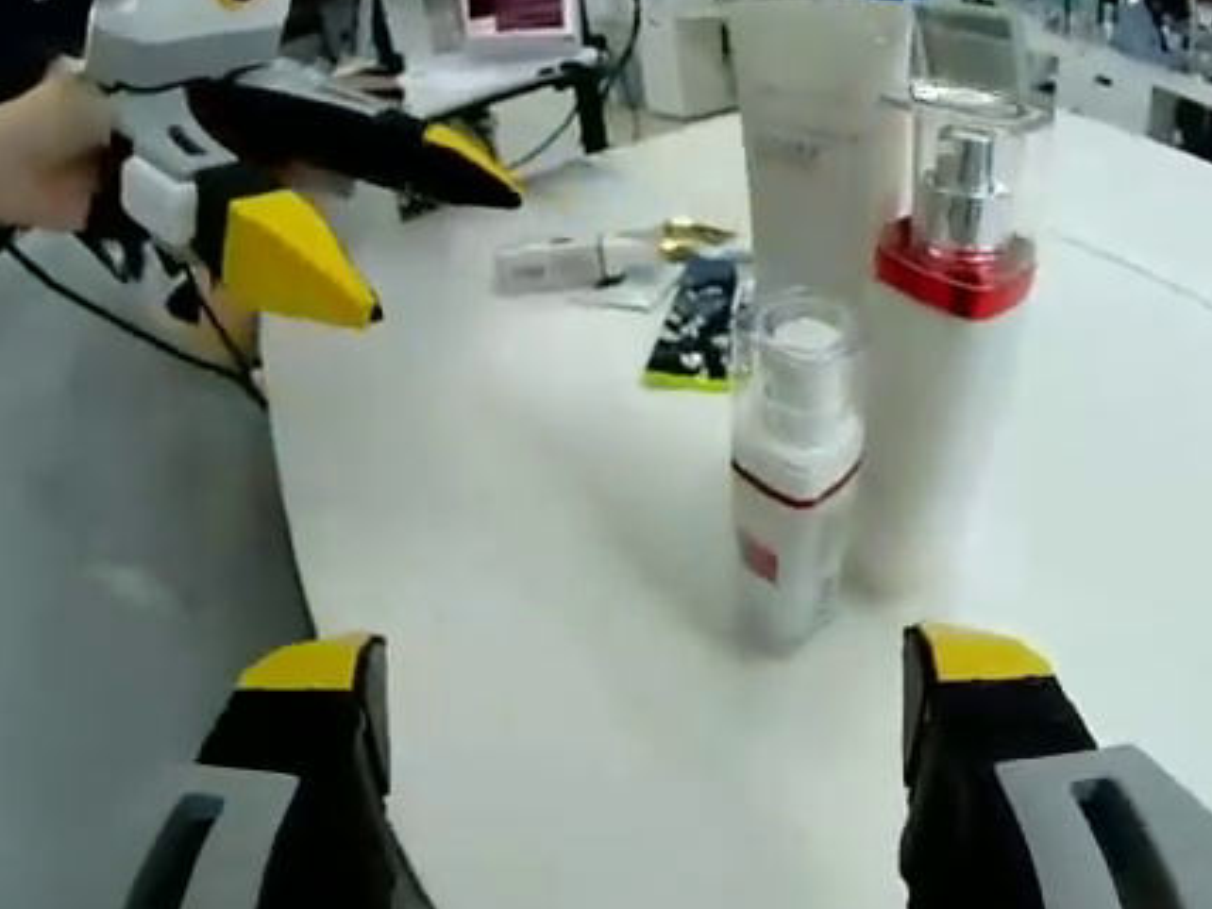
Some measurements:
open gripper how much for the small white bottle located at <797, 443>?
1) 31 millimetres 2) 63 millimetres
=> 1
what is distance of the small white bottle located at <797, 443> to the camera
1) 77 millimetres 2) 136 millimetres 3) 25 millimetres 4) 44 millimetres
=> 2
